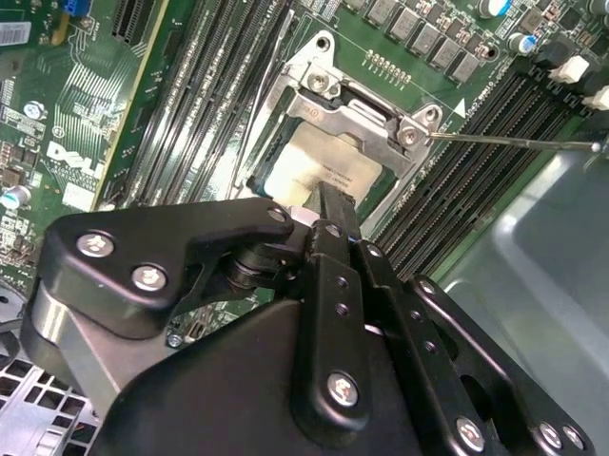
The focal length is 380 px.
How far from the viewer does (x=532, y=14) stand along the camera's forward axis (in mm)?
147

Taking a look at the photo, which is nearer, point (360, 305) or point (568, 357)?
point (360, 305)

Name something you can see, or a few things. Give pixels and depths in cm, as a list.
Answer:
- thin metal lever (514, 142): 12.2 cm
- cpu (309, 171): 17.0 cm

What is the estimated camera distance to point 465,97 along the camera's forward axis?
164 mm

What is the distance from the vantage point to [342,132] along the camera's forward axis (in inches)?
6.43

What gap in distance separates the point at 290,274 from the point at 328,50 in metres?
0.095

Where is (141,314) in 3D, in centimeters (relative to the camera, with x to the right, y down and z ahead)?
(-2.8, 1.5, 6.4)

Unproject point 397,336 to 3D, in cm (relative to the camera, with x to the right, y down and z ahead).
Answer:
(2.2, 2.6, 8.8)

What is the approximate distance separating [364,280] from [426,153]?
0.291 ft

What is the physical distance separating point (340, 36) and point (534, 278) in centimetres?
13.2

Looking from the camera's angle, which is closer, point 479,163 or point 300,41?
point 300,41

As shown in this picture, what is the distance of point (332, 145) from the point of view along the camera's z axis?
0.542 feet

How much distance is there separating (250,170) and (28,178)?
0.106m

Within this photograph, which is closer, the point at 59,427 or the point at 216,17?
the point at 216,17

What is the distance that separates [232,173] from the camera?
0.175m

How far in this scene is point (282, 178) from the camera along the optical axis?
0.563 feet

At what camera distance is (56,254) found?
2.53 inches

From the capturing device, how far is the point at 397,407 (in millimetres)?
73
